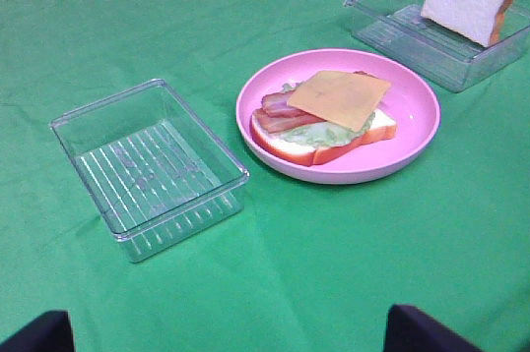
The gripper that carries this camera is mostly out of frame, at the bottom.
Please find the distance between the cheese slice located at (x=343, y=98) and the gripper's fingertips.
Options: 142.8 centimetres | 79.7 centimetres | 44.4 centimetres
=> 44.4 centimetres
